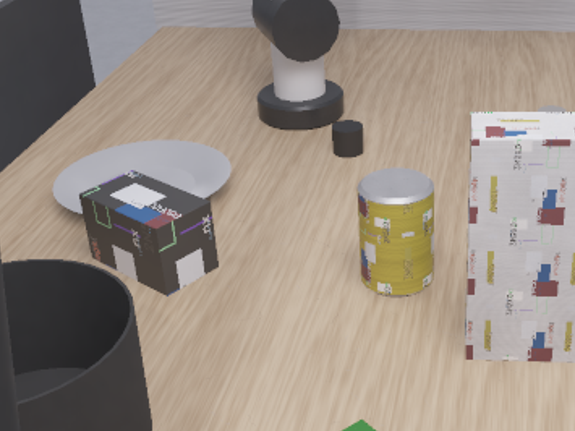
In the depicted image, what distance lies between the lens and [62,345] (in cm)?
83.4

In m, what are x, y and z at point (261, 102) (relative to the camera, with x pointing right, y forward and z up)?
(-0.036, 1.308, 0.157)

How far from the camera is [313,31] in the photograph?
1.240m

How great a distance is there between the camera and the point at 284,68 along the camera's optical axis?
128.1cm

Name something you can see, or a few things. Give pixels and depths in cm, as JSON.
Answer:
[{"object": "can", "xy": [396, 232], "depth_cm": 87.2}, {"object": "box", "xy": [567, 234], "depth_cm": 73.9}, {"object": "cylinder", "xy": [347, 138], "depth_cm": 119.2}]

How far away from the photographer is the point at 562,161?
710 mm

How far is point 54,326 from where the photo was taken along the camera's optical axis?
0.826m

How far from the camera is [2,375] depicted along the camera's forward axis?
1.364ft

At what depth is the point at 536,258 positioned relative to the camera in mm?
754

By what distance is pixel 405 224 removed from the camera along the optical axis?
34.17 inches

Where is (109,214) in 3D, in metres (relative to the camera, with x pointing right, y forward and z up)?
(-0.181, 0.959, 0.001)
